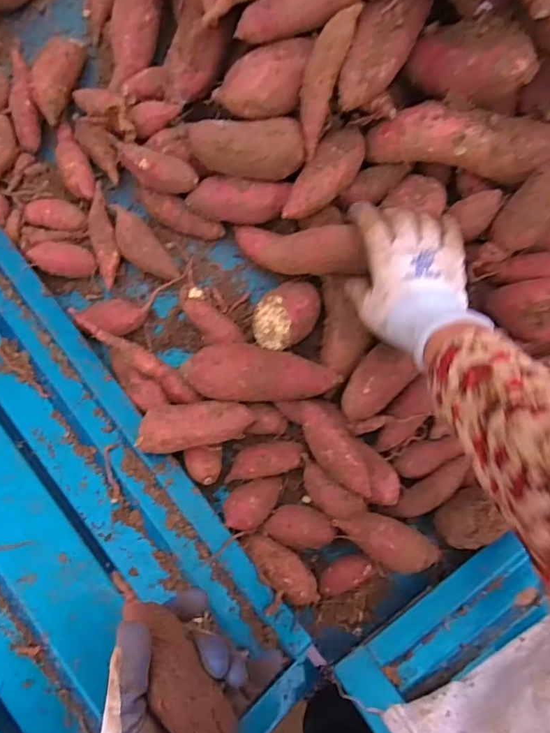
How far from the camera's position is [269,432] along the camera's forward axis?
21.06 inches

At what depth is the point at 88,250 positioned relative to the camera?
575mm

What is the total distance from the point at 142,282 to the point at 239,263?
0.113 metres

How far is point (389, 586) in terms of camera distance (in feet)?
1.709

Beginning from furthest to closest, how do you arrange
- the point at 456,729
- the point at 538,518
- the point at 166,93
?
the point at 166,93 > the point at 456,729 > the point at 538,518

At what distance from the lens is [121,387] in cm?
52.5

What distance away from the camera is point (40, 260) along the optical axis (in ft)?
1.804

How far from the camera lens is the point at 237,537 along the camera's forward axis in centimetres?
49.5

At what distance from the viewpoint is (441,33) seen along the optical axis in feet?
1.711

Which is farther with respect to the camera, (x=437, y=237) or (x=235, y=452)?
(x=235, y=452)

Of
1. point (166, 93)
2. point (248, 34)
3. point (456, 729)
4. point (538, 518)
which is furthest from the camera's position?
point (166, 93)

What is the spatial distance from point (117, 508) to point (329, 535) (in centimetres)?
21.2

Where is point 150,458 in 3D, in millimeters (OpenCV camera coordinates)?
(-125, 93, 501)

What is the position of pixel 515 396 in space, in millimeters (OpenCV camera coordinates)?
(155, 21, 342)

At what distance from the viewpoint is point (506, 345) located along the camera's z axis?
0.379 metres

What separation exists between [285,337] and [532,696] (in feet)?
1.244

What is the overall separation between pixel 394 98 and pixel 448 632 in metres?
0.539

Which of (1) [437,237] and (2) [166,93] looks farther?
(2) [166,93]

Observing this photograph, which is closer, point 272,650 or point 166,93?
point 272,650

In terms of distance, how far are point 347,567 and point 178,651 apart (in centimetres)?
23.4

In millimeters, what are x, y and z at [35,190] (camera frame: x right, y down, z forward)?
(-274, -199, 592)

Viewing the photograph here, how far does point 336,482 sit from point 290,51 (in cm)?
40.5

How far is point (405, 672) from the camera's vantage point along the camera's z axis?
0.461 meters
